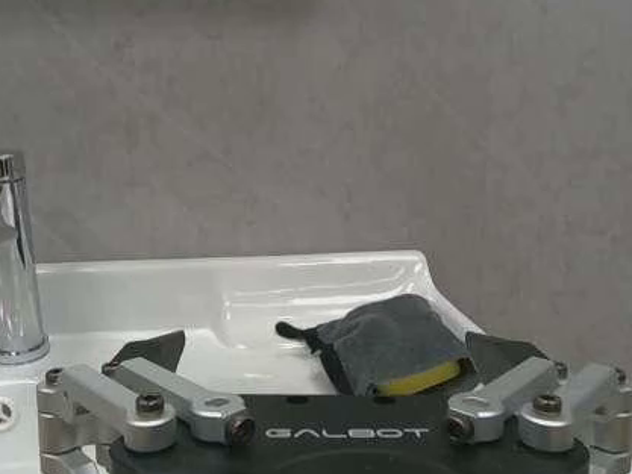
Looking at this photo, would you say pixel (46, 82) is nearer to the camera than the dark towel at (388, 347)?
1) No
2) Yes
1
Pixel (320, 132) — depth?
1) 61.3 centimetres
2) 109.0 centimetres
1
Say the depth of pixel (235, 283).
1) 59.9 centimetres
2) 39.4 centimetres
1
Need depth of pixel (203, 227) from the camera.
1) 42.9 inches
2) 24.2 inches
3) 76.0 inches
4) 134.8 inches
2
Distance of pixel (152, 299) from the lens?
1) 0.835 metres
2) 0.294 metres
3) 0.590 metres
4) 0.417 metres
3
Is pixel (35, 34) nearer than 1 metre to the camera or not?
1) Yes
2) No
1
